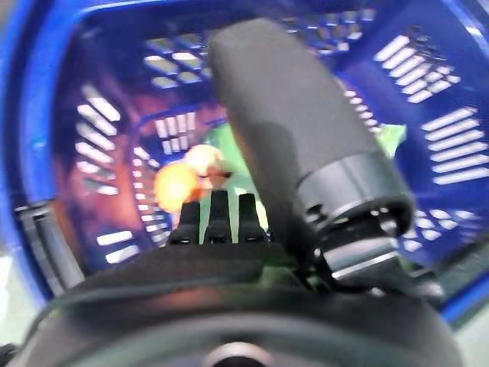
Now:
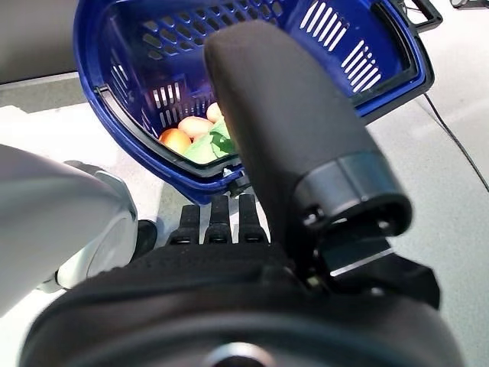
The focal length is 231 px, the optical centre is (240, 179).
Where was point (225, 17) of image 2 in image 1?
hidden
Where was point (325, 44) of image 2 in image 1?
[405, 94]
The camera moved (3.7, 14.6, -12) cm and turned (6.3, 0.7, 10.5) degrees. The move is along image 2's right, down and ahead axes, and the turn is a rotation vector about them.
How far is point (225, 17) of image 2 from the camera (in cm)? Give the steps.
In image 1: hidden, so can't triangulate
Depth ≈ 40.0 cm
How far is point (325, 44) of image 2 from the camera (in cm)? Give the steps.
In image 1: (405, 94)
Lens distortion: small
Corrected for the turn = (405, 94) rotated by (-6.3, -0.7, -10.5) degrees = (379, 96)
Disparity in x = 379 - 325 = 54 px
Pixels from centre = 379 - 240 = 139 px
Depth = (focal length × move right - pixels from centre × move ahead) / disparity = (231 × 3.7 - 139 × (-12)) / 54 = (854.7 - (-1668)) / 54 = 2522.7 / 54 = 46.7 cm
